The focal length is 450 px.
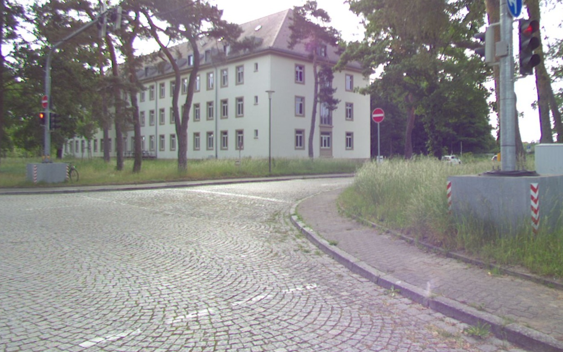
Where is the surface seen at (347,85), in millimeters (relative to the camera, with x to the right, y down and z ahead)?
(8144, -10775, 54421)

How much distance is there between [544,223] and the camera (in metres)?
5.74

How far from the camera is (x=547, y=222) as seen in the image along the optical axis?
5740 mm

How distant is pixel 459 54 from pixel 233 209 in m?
15.4

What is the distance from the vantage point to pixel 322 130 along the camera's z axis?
169 feet

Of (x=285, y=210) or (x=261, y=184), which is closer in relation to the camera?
(x=285, y=210)

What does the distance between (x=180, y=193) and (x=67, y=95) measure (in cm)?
1662

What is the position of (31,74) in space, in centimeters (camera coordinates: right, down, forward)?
(-1306, -524, 2526)

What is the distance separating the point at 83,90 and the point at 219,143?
1074 inches

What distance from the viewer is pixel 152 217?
1192 centimetres

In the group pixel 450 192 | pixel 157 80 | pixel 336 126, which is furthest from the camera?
pixel 157 80

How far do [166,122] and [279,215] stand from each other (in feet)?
175

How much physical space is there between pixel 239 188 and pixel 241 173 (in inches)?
271

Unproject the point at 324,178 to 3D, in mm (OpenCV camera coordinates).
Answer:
(2935, 176, 30234)

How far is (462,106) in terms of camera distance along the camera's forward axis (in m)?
22.4

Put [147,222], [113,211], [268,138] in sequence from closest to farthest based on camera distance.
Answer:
1. [147,222]
2. [113,211]
3. [268,138]

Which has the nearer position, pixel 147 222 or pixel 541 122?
pixel 147 222

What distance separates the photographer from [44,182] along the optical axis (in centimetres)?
2261

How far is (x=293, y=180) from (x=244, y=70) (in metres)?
24.7

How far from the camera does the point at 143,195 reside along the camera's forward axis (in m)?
18.3

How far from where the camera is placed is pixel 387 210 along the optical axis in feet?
30.5

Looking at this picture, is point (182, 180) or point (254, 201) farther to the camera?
point (182, 180)

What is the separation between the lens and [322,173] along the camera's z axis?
3272 centimetres
